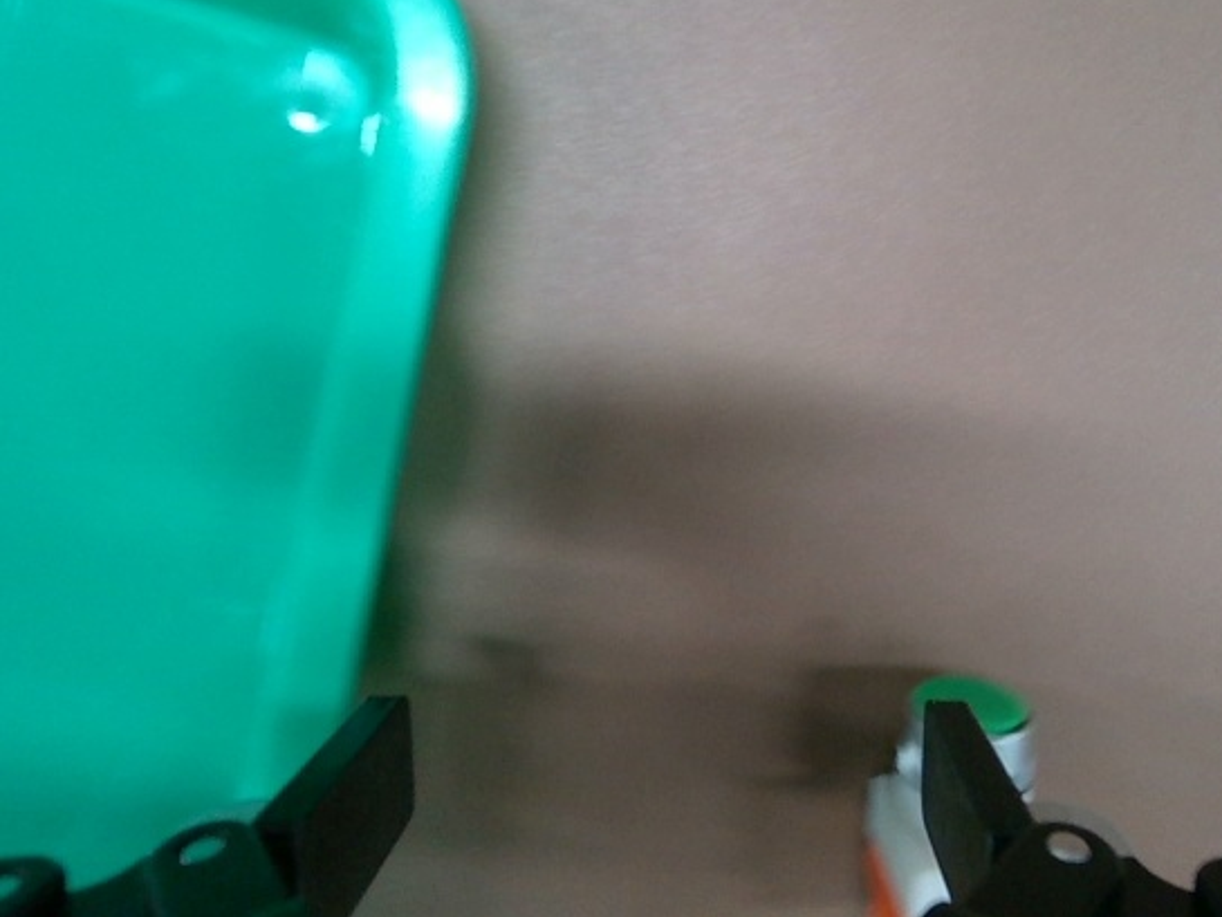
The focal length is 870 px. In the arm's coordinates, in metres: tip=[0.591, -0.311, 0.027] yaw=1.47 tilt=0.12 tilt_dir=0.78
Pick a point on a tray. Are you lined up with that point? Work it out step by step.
Tray: pixel (205, 292)
Spot straight below the gripper: (665, 642)
Gap right in the image: about -0.091 m
Gap up in the image: about 0.082 m
Image right, in the arm's axes = (cos(yaw), sin(yaw)) = (cos(1.47), sin(1.47)) = (0.101, 0.995)
Image up, in the arm's axes = (-sin(yaw), cos(yaw)) = (-0.995, 0.101)
Move = gap right * image right + gap up * image up = -0.091 * (0.101, 0.995) + 0.082 * (-0.995, 0.101) = (-0.091, -0.082) m
Target = tip + move = (0.591, -0.311) + (-0.091, -0.082) = (0.500, -0.393) m
Distance to move = sqrt((-0.091)^2 + (-0.082)^2) = 0.122 m
Lined up (within 0.02 m)? 0.122 >= 0.02, so no
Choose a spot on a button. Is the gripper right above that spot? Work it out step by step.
Button: pixel (996, 700)
Spot straight below the gripper: (665, 642)
Gap right in the image: about 0.073 m
Gap up in the image: about -0.012 m
Image right, in the arm's axes = (cos(yaw), sin(yaw)) = (cos(1.47), sin(1.47)) = (0.101, 0.995)
Image up, in the arm's axes = (-sin(yaw), cos(yaw)) = (-0.995, 0.101)
Move = gap right * image right + gap up * image up = 0.073 * (0.101, 0.995) + (-0.012) * (-0.995, 0.101) = (0.019, 0.071) m
Target = tip + move = (0.591, -0.311) + (0.019, 0.071) = (0.610, -0.240) m
Distance to move = sqrt(0.019^2 + 0.071^2) = 0.073 m
Lined up (within 0.02 m)? 0.073 >= 0.02, so no
